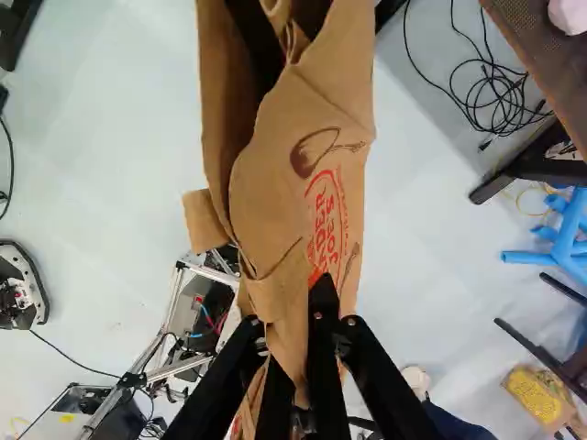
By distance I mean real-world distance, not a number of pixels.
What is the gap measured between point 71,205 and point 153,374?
1120 millimetres

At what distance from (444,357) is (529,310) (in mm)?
587

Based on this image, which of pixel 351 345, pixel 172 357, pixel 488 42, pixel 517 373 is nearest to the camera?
pixel 351 345

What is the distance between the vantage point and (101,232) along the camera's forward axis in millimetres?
1171

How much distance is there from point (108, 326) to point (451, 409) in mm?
2437

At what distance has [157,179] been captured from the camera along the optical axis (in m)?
1.076

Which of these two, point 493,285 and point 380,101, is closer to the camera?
point 380,101

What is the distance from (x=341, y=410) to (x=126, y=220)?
142.6 centimetres

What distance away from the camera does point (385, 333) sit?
1.348 m

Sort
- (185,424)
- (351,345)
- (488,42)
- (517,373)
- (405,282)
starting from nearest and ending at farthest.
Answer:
(185,424) → (351,345) → (488,42) → (405,282) → (517,373)

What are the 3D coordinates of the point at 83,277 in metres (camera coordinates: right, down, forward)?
(-1.278, 0.276, 1.263)

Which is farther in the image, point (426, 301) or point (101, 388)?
point (101, 388)

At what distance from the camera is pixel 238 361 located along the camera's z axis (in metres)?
0.103

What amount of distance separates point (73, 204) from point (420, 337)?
82.96 inches

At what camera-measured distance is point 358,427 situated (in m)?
1.523

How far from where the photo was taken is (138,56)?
0.907 m

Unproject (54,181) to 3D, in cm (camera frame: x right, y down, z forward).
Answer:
(-126.3, -25.4, 108.3)

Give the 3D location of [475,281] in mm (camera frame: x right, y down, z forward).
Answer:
(989, 294, 1234)

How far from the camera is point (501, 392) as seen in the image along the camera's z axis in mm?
1522

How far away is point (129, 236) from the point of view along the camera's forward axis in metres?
1.179

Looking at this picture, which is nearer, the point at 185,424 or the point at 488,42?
the point at 185,424

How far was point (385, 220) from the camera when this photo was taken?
3.681 ft

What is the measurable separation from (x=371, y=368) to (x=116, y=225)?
4.826ft
